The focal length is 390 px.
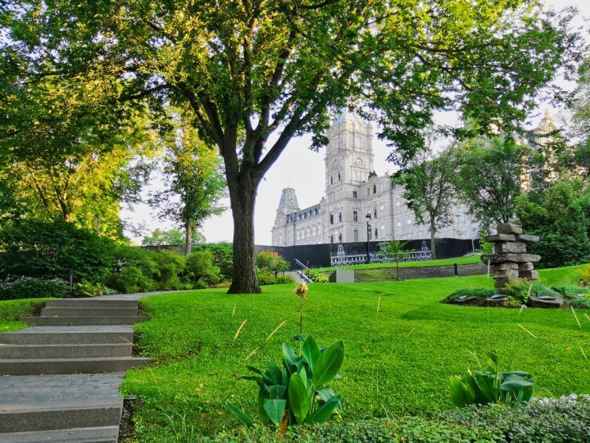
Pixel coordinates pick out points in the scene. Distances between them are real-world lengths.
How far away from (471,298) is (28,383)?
994 centimetres

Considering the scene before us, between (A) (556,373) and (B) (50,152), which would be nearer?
(A) (556,373)

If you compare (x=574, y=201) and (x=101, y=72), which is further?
(x=574, y=201)

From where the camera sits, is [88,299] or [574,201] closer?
[88,299]

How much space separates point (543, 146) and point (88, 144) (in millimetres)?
14202

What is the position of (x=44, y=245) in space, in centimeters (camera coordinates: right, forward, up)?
(-844, 1311, -81)

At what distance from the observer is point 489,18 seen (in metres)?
11.4

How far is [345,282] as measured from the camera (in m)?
19.5

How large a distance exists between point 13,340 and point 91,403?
3.60 meters

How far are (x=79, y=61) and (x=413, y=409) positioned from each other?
12.0m

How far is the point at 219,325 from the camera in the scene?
758 cm

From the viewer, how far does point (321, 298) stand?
10375mm

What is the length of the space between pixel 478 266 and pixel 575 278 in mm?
11794

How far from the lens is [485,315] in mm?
8266

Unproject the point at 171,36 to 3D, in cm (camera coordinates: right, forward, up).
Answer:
(-361, 1142, 543)

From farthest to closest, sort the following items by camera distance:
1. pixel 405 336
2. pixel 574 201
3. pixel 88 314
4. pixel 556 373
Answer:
pixel 574 201, pixel 88 314, pixel 405 336, pixel 556 373

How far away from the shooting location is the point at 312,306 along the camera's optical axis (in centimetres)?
934

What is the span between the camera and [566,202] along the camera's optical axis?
66.8ft

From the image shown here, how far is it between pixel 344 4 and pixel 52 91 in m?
9.64

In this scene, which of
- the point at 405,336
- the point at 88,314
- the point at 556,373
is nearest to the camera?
the point at 556,373

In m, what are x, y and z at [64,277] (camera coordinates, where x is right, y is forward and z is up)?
(-7.76, 13.14, -1.88)

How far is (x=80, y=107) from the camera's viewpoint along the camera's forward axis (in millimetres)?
11320

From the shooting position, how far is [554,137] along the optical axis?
24.5 feet
